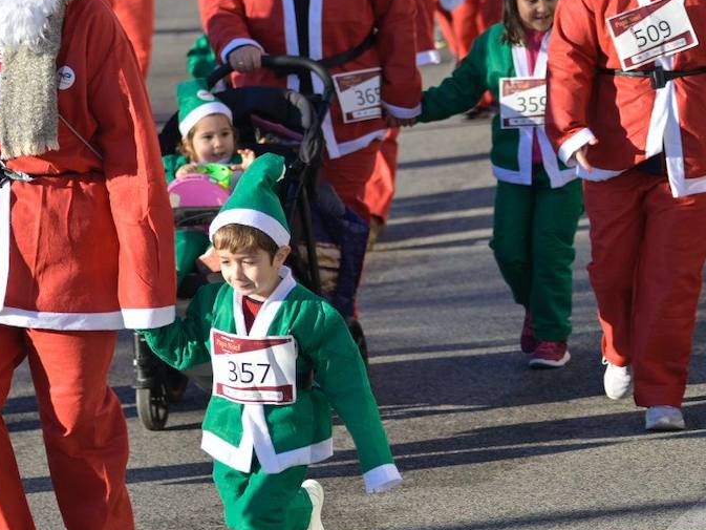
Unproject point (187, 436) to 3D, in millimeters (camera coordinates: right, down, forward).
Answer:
(-641, 661, 16894)

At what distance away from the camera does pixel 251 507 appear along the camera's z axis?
41.1 ft

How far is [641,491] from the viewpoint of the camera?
14915 mm

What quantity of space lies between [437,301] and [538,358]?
8.60ft

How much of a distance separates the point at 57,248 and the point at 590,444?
4.17 m

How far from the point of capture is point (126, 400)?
18278 millimetres

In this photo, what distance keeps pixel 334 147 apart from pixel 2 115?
587cm

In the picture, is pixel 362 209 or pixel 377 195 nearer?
pixel 362 209

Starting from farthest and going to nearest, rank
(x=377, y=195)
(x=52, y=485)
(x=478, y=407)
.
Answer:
(x=377, y=195), (x=478, y=407), (x=52, y=485)

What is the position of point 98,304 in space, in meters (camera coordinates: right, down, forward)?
(-0.73, 0.11, 12.52)

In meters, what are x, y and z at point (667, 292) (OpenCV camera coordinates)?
(1.17, 0.10, 16.23)

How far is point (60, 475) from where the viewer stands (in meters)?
12.8

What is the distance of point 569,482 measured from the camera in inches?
600

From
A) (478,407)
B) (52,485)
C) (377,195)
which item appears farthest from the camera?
(377,195)

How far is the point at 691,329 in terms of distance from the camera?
16.3 meters

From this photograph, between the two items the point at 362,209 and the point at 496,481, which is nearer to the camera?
the point at 496,481

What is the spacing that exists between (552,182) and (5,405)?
2.47 meters

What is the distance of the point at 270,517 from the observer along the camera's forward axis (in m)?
12.6

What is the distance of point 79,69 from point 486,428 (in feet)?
15.3

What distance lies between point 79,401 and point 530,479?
3.14 meters

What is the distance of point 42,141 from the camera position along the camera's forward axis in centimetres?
1222

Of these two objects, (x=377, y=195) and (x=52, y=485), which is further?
(x=377, y=195)

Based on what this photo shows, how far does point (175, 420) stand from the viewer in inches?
684
